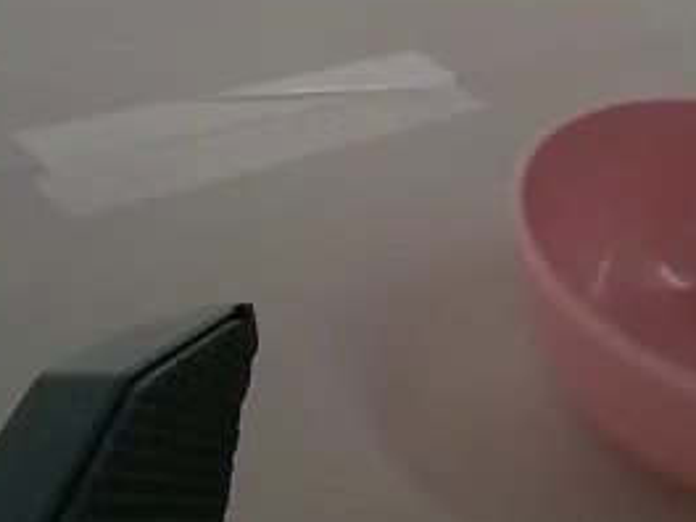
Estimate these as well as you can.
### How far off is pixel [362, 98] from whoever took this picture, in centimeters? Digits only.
42.7

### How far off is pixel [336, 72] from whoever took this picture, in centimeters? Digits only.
44.7

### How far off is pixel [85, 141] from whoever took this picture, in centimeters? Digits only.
38.3

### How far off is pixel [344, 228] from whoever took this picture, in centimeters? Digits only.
34.5

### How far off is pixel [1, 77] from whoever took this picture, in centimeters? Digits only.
42.0

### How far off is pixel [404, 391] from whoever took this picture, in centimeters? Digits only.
27.8

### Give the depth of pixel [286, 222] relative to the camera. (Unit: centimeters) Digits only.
34.7

